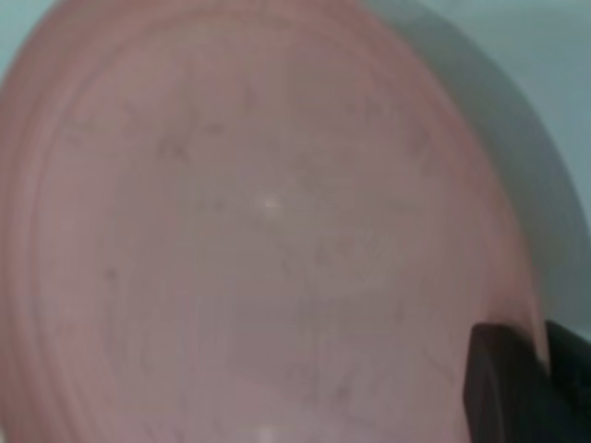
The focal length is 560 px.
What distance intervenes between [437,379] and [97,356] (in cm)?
12.2

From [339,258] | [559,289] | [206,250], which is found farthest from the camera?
[206,250]

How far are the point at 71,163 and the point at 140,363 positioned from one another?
0.239ft

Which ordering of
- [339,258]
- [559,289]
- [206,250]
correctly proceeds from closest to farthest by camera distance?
[559,289], [339,258], [206,250]

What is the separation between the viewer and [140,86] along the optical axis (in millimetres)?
177

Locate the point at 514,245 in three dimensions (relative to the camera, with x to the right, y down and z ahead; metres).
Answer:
(0.052, 0.005, 0.131)

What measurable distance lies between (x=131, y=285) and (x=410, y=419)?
3.97 inches

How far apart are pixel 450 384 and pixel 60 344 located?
143mm

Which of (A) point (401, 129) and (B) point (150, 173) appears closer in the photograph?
(A) point (401, 129)

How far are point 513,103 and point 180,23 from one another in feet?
0.314

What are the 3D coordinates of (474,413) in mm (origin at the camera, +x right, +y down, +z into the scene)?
(38, 39, 118)

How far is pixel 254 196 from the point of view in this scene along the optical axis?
0.163 metres

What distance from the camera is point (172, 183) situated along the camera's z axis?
177 mm

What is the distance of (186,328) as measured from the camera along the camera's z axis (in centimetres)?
18.1

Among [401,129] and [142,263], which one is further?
[142,263]

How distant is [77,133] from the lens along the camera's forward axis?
19.3cm

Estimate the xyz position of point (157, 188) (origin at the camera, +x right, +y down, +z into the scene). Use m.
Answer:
(-0.043, -0.012, 0.180)

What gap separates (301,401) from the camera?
162mm

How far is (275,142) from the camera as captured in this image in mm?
157

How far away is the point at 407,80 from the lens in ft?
0.456

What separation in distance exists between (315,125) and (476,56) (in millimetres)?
43

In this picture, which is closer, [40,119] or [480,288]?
[480,288]

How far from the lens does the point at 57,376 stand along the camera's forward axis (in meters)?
0.210
